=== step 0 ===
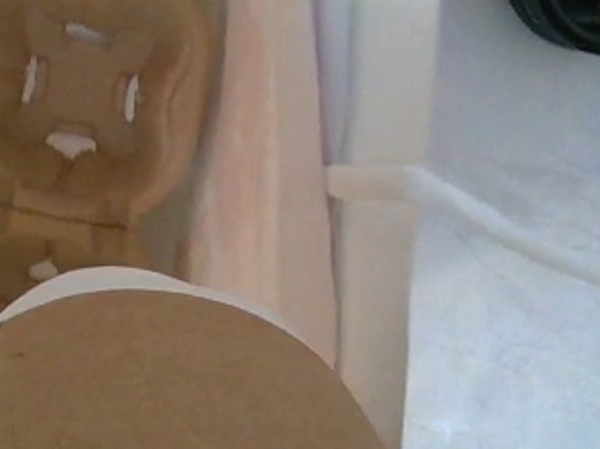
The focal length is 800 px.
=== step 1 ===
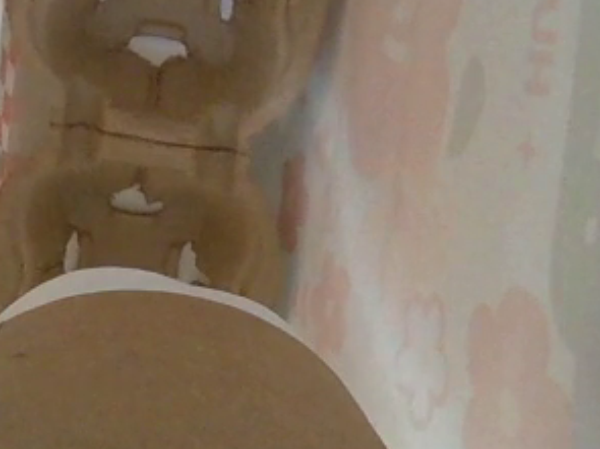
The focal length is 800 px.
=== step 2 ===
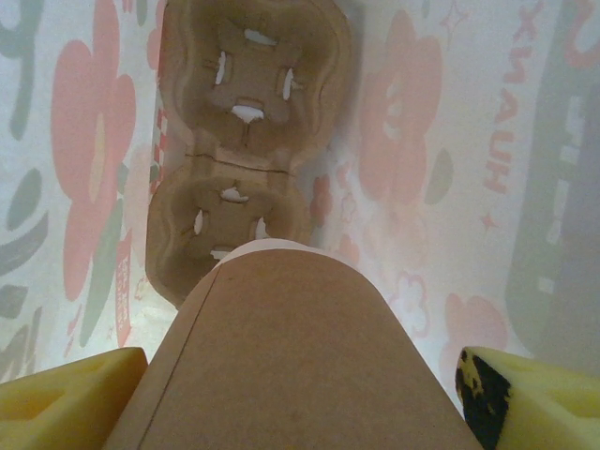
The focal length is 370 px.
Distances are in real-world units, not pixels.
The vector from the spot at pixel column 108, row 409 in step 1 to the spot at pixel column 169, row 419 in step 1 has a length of 6 millimetres.
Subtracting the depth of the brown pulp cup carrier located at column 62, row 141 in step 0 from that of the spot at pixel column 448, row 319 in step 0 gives 82 millimetres.
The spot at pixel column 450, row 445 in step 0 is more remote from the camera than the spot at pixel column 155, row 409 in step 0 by 331 millimetres.
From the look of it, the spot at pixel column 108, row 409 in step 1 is 76 millimetres from the camera.
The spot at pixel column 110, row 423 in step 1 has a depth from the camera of 74 millimetres.
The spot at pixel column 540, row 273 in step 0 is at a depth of 411 millimetres.
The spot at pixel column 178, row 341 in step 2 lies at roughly 79 millimetres from the camera.
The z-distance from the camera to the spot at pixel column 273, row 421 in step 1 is 80 millimetres.
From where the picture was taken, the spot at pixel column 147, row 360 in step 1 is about 85 millimetres away.
